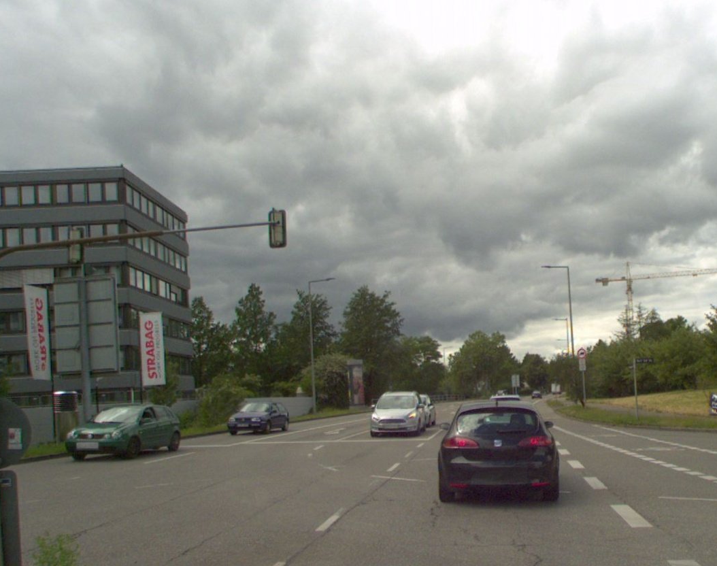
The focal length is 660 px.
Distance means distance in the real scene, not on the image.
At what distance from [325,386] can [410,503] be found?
56605 millimetres

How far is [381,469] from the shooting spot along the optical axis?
13.9 meters

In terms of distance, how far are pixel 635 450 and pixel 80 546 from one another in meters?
14.4

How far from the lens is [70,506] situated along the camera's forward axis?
10.7 m

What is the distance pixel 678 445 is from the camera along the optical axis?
17.0 m

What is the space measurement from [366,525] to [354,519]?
17.6 inches

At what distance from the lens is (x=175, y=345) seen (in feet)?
214

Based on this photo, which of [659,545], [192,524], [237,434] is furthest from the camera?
[237,434]

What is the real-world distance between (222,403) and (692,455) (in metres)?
38.1

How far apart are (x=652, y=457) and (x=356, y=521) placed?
29.9 feet

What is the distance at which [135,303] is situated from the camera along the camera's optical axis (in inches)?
2279

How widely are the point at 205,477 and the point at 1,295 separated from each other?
51.0 meters

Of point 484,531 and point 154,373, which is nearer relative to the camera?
point 484,531

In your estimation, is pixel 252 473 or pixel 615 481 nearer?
pixel 615 481

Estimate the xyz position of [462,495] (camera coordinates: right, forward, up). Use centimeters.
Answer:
(137, 820, -272)

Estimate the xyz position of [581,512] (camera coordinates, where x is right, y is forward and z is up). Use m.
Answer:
(2.83, 7.74, -2.85)

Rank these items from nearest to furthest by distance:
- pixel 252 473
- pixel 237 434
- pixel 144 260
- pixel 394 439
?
1. pixel 252 473
2. pixel 394 439
3. pixel 237 434
4. pixel 144 260

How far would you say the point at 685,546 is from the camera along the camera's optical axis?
19.1 feet

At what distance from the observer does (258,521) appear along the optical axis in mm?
8456

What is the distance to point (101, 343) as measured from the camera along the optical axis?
79.4ft

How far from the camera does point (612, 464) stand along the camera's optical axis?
1303 centimetres

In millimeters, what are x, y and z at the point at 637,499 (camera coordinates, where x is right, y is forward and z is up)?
(3955, 8537, -2995)
